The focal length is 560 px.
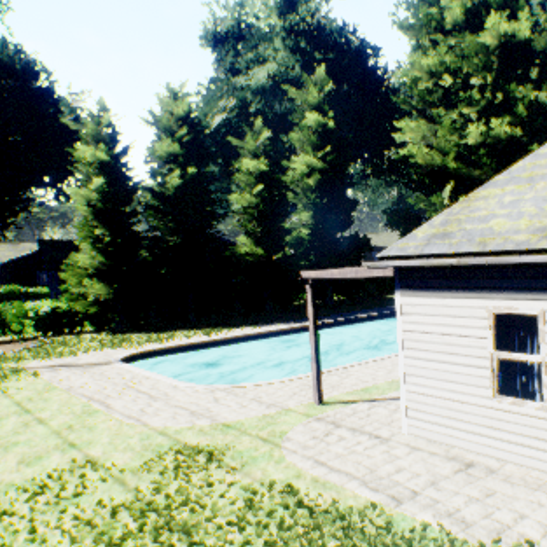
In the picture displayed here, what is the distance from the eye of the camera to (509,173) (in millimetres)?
9753

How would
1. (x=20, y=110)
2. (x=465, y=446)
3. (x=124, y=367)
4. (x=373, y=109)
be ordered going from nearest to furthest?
(x=465, y=446) → (x=124, y=367) → (x=20, y=110) → (x=373, y=109)

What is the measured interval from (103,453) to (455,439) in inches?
262

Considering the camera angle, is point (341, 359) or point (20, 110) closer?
point (341, 359)

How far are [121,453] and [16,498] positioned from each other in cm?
212

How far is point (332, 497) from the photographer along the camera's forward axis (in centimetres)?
808

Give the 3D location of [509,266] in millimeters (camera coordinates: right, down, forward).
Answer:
(3727, -109, 8299)

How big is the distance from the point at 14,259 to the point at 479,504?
6299 centimetres

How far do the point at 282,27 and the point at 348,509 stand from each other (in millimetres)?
43253

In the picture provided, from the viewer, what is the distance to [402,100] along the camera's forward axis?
130 ft

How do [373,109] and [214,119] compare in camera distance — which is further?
[373,109]

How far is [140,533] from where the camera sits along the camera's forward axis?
7.71 m

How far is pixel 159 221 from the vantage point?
35192mm

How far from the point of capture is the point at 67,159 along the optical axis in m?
53.7

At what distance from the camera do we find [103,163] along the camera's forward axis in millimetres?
31434

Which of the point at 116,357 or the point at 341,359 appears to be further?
the point at 341,359

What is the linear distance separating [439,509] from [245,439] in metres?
4.82

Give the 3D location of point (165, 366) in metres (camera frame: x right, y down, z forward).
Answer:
(-4.38, 3.98, 24.82)

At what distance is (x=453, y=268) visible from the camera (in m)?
9.25

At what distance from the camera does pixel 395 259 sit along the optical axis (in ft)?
33.3

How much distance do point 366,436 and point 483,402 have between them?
103 inches

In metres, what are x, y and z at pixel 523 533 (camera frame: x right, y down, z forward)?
(3.07, 3.19, 6.35)

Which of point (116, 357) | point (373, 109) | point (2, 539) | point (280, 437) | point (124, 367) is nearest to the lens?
point (2, 539)
